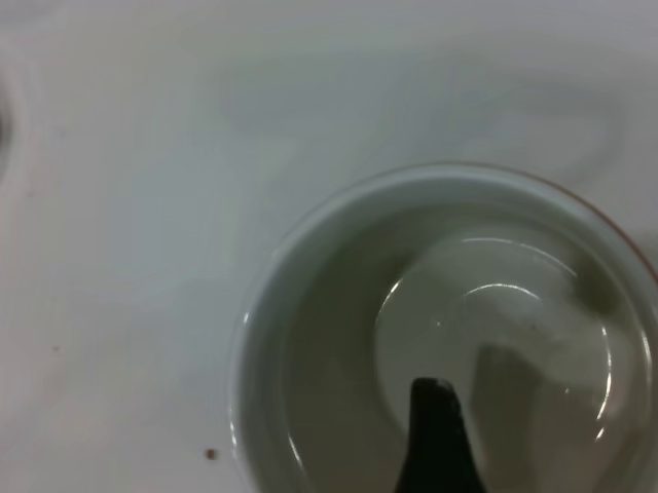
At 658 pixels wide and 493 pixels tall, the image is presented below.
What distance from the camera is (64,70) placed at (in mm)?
245

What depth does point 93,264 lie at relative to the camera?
9.17 inches

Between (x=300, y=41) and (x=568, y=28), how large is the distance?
82 mm

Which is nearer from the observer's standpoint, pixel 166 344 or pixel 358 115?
pixel 358 115

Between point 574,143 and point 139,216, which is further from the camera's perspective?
point 139,216

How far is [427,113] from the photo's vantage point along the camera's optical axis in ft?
0.625

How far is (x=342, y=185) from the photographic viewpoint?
0.199 meters

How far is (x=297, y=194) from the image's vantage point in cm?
20.5

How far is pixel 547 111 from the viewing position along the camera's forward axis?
0.178 m

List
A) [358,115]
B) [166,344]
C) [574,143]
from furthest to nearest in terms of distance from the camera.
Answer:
[166,344], [358,115], [574,143]

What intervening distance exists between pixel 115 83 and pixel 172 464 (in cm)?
14.0

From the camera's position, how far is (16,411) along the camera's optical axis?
0.241m

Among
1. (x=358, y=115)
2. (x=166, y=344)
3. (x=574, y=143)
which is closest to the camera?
(x=574, y=143)

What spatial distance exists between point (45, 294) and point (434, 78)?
16.3 centimetres

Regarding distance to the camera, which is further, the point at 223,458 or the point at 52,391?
the point at 52,391

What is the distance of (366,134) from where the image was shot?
7.76 inches

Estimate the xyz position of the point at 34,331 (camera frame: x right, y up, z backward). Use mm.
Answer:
(-110, -30, -241)

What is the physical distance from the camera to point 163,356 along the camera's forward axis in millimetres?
219

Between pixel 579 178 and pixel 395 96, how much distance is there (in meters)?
0.059

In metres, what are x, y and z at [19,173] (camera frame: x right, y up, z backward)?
(-0.120, 0.031, -0.249)

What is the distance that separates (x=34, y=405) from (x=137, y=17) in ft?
0.493

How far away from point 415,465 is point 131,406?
0.155m

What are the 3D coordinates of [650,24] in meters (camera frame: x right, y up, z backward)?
(0.088, 0.062, -0.170)
